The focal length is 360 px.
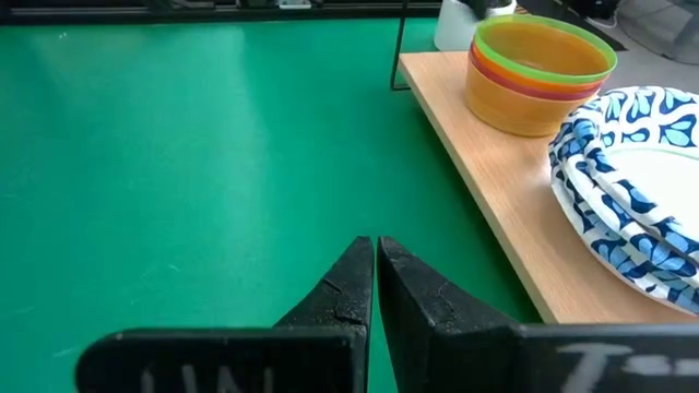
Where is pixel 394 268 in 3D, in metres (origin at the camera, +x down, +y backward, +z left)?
(0.016, -0.083, -0.011)

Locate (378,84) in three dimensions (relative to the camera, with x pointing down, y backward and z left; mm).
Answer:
(-147, -460, -41)

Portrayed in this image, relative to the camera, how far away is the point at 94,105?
1.306 ft

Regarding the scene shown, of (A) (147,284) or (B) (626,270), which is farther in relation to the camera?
(A) (147,284)

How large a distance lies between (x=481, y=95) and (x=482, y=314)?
303mm

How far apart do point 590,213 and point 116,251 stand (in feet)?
1.079

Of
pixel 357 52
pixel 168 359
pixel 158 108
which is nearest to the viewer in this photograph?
pixel 168 359

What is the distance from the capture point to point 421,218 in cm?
31.2

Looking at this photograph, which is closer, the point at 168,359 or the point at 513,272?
the point at 168,359

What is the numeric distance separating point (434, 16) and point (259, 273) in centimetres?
54.5

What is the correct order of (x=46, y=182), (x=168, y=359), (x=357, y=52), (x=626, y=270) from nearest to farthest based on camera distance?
(x=168, y=359) → (x=626, y=270) → (x=46, y=182) → (x=357, y=52)

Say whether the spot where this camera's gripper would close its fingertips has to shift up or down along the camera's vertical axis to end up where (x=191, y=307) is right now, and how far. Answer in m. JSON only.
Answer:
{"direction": "down", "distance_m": 0.058}

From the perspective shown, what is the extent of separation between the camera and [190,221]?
29.9cm

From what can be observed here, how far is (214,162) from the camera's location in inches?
13.70

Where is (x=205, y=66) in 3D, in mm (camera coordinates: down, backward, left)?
(-174, -467, 186)

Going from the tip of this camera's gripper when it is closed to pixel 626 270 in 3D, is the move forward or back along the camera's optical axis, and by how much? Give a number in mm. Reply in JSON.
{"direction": "forward", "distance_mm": 80}

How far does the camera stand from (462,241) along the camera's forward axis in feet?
0.975

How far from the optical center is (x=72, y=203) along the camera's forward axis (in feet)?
0.998

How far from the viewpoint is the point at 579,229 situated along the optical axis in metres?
0.213

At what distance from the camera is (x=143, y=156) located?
0.347 meters

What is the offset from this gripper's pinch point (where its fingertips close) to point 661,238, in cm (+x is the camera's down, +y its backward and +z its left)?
(0.1, -6.2, -14.2)

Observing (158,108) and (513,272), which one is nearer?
(513,272)

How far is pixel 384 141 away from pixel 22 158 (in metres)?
0.355

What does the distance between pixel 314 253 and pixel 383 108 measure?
0.218 m

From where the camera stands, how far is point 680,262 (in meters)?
0.165

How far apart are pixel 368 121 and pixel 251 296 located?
0.237 metres

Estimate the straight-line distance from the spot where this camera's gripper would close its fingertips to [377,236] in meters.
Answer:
0.190
